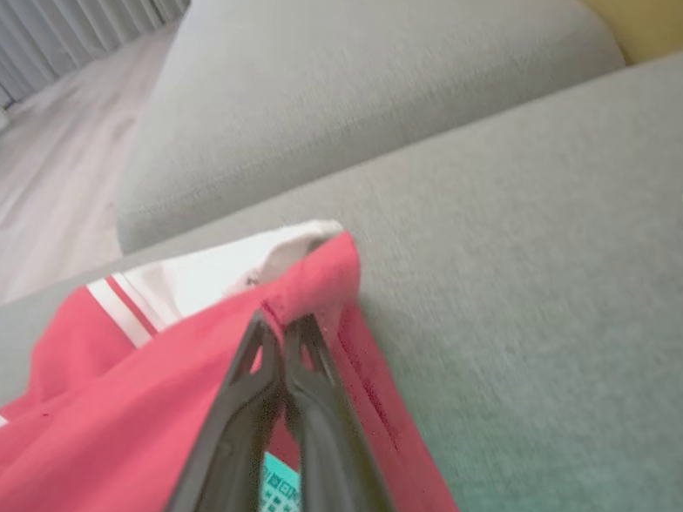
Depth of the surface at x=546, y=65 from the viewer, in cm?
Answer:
41.3 cm
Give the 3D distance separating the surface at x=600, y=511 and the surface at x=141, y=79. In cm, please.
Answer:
257.0 cm
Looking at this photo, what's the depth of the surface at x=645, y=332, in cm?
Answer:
15.2 cm
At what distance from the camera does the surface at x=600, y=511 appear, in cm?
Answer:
11.8 cm
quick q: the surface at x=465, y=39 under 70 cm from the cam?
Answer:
Yep
